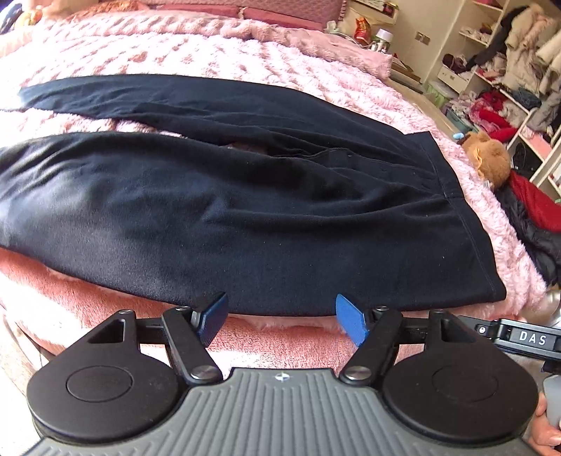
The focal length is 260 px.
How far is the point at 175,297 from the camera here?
0.18m

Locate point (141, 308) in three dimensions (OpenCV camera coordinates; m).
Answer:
(-0.116, 0.062, 0.189)

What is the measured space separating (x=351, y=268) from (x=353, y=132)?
0.25 metres

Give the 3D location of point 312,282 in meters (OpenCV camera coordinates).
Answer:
(0.024, 0.041, 0.211)

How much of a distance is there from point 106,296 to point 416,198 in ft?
1.18

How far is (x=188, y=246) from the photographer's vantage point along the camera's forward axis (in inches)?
8.24

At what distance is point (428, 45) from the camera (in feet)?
5.84

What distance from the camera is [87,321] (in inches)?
6.48

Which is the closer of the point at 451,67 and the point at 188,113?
the point at 188,113

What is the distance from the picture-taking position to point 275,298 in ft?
0.65

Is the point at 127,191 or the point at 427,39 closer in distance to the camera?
the point at 127,191

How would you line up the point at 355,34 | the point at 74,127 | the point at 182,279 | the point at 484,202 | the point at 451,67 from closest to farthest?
the point at 182,279 < the point at 74,127 < the point at 484,202 < the point at 355,34 < the point at 451,67

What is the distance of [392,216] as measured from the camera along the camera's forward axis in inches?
10.04

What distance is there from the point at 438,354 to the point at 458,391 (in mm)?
17

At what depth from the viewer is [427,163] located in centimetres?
37.5

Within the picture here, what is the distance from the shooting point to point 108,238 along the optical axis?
0.609ft

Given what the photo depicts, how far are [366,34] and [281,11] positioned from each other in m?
0.65

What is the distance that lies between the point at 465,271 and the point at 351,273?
153 millimetres

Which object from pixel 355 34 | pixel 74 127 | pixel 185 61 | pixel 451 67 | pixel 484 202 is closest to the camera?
pixel 74 127

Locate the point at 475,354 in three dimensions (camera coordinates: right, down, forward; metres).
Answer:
(0.057, 0.036, 0.056)

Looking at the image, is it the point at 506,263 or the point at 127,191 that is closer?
the point at 127,191

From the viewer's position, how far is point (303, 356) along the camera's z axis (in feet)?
0.66

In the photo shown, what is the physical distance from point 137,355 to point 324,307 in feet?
0.52
